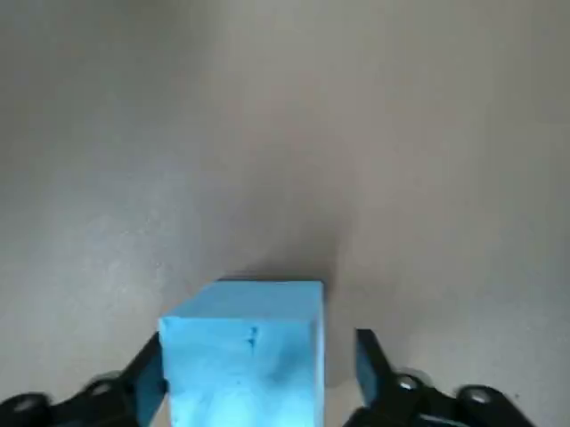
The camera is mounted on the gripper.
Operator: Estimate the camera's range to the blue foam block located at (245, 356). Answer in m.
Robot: 0.125
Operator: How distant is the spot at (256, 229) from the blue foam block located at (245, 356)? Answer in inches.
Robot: 2.9
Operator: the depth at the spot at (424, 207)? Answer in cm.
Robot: 17.0
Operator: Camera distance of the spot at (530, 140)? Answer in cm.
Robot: 16.1
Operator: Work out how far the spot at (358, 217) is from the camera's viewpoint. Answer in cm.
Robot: 17.5
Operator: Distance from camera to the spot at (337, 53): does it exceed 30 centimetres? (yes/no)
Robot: no
